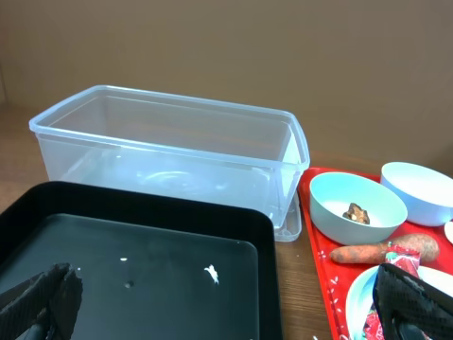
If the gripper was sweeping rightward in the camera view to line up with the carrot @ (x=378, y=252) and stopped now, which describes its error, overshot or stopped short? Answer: stopped short
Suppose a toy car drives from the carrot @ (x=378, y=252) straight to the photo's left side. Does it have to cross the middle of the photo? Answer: yes
